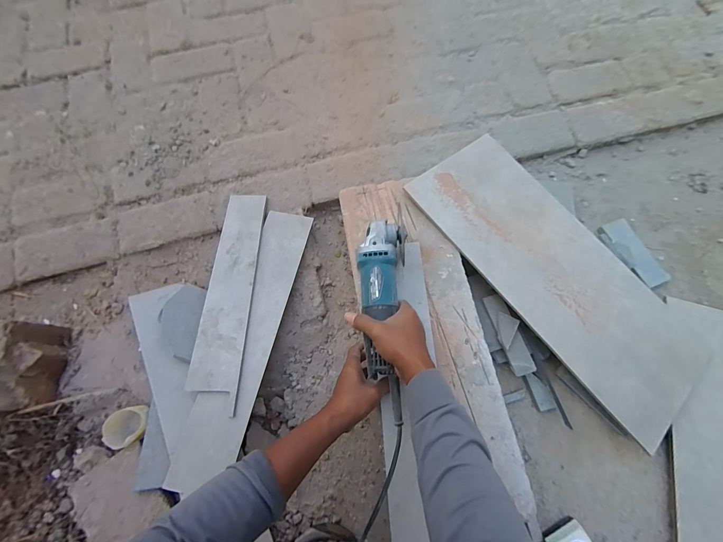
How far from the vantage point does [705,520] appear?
0.48 meters

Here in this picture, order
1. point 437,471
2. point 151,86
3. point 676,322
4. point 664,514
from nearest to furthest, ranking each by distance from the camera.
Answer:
point 437,471
point 664,514
point 676,322
point 151,86

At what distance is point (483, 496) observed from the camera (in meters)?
0.28

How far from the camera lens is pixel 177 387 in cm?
55.1

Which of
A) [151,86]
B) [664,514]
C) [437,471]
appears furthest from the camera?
[151,86]

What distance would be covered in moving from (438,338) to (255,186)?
508 millimetres

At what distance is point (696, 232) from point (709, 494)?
1.713 ft

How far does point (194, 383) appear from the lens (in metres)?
0.55

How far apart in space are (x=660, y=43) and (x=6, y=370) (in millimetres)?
1621

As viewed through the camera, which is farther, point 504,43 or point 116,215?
point 504,43

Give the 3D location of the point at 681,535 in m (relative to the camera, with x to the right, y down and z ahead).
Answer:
(0.488, 0.404, 0.476)

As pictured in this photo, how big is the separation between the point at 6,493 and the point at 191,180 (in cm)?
63.7

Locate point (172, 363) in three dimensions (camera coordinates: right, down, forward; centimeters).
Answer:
(-34.5, 17.0, 57.0)

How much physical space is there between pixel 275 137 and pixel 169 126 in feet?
0.88

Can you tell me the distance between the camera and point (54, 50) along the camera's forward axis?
842mm

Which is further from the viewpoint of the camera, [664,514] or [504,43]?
[504,43]

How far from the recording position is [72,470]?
22.01 inches

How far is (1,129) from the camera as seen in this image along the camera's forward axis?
77.7 cm

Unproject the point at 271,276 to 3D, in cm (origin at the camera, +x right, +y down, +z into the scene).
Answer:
(-17.9, 1.0, 62.3)

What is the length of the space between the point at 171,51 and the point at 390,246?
834mm

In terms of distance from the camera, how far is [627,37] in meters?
0.85

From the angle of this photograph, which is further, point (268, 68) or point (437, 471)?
point (268, 68)

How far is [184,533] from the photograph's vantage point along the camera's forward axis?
0.29 metres
